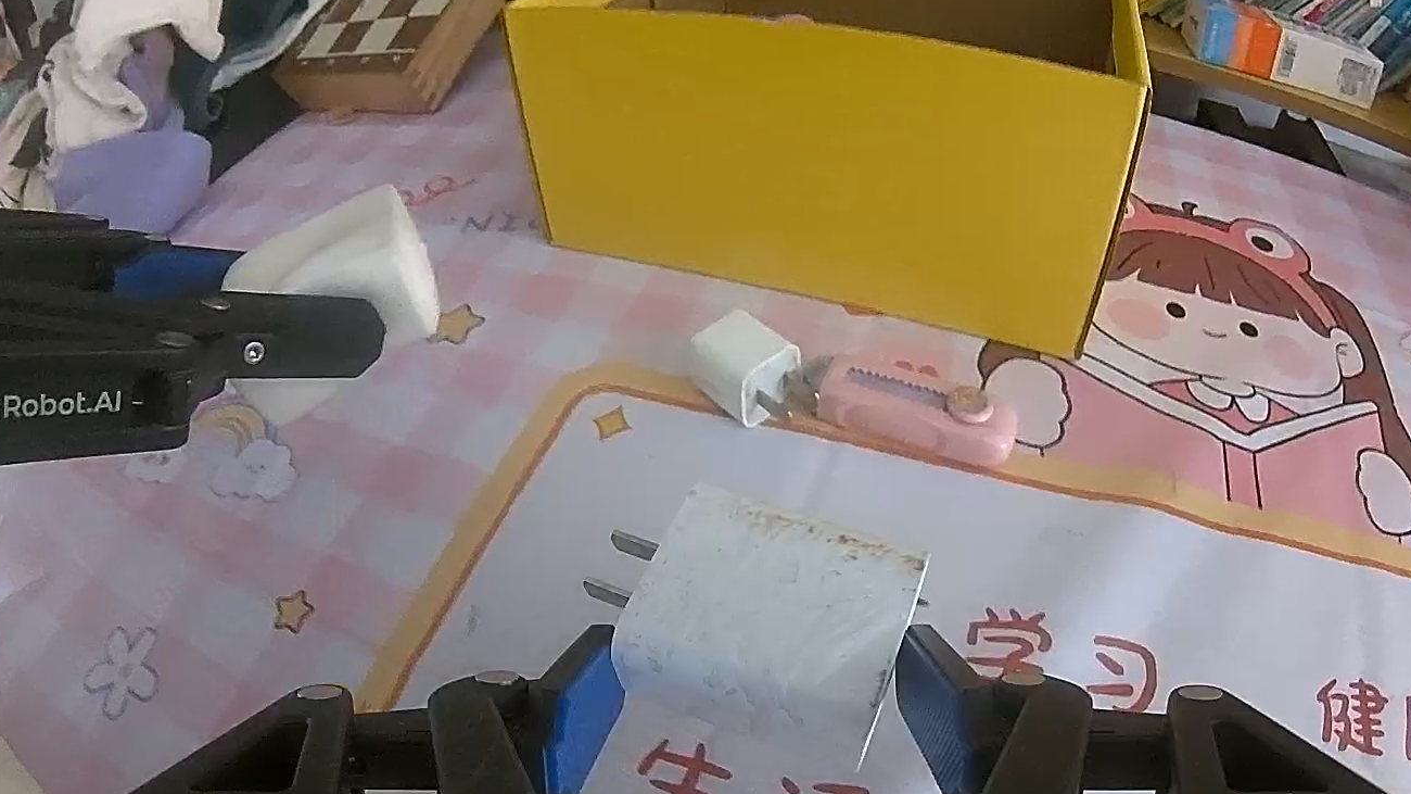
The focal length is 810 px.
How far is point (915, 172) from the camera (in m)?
0.268
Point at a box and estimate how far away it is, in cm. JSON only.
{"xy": [838, 162], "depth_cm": 27.7}
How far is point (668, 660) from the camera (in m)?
0.129
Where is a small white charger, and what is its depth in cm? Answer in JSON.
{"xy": [746, 368], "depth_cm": 26.9}
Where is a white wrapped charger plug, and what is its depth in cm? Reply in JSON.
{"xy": [773, 607], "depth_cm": 13.2}
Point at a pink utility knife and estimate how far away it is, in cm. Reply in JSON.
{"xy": [914, 406], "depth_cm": 26.8}
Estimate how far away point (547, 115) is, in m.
0.306
